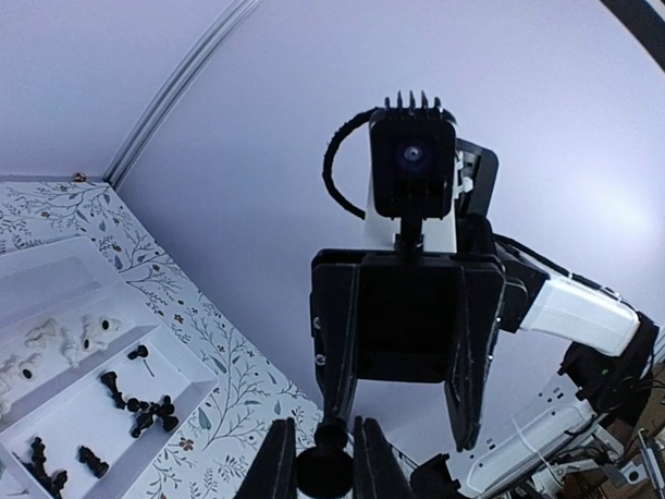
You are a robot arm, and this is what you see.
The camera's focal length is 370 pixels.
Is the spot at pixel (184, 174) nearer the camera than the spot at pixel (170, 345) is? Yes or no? No
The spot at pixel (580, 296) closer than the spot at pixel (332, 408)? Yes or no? No
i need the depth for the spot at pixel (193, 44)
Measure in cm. About 57.9 cm.
